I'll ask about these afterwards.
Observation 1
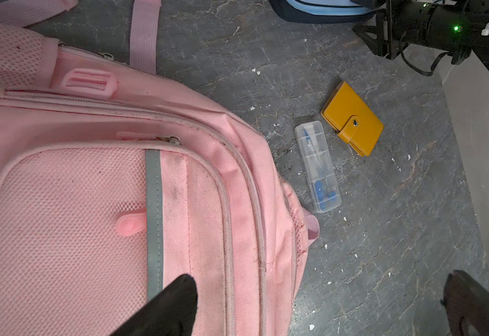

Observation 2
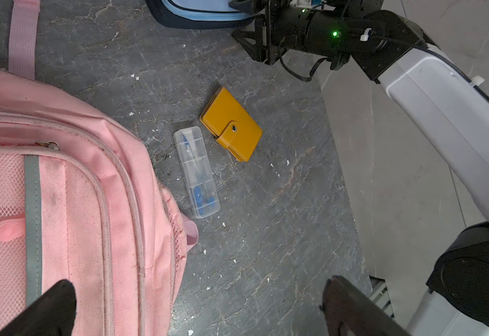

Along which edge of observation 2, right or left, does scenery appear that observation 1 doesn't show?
right
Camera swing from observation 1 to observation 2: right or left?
right
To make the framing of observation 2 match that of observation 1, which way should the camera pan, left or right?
left
